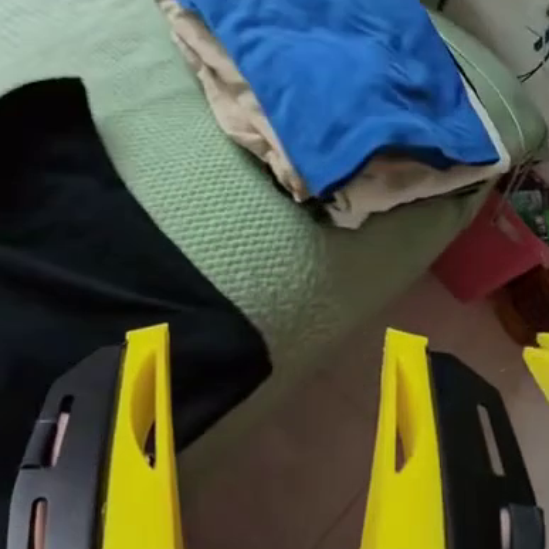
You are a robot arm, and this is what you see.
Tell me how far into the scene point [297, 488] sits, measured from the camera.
26.2 inches.
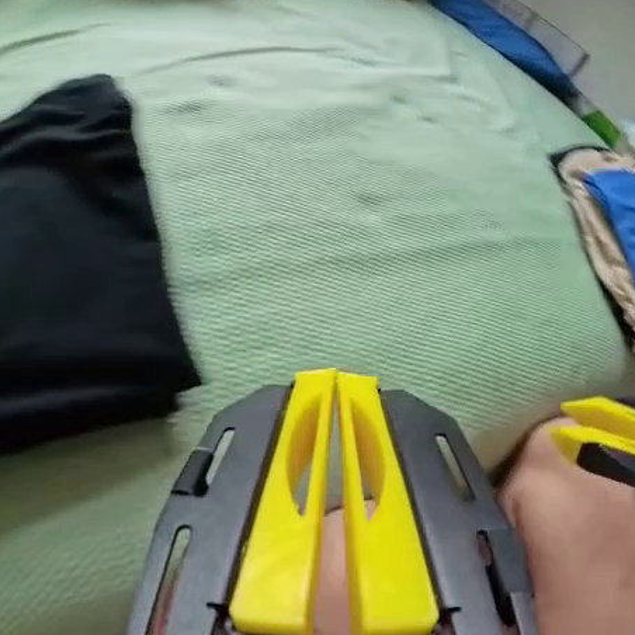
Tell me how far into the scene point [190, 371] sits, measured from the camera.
10.7 inches.
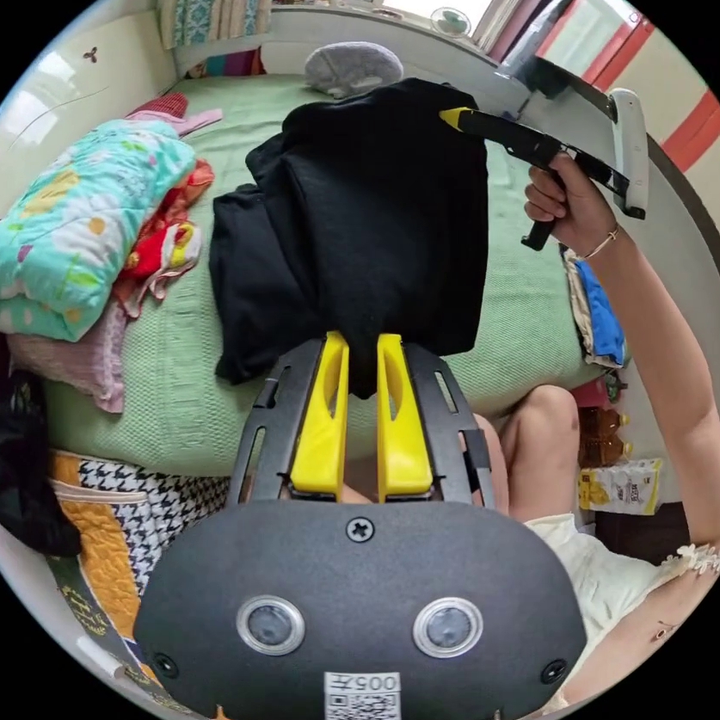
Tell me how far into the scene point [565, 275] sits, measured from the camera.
22.3 inches.
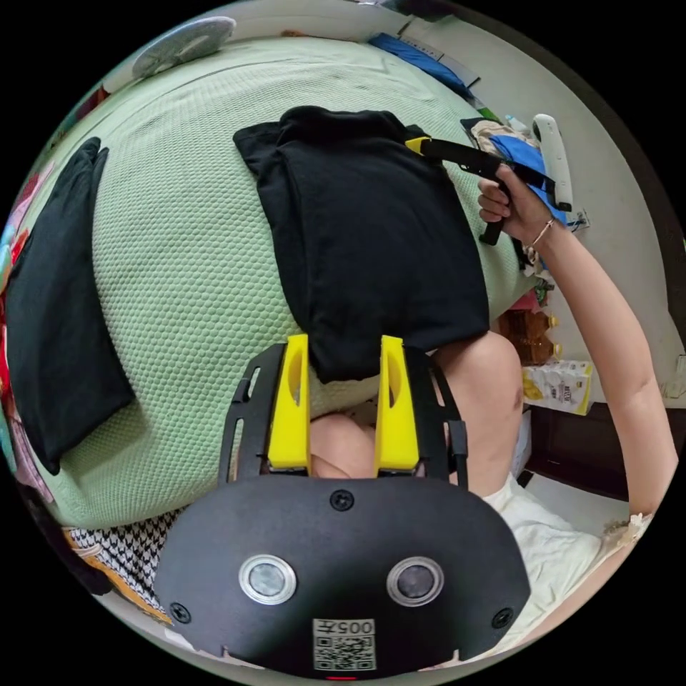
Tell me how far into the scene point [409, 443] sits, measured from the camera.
2.7 inches.
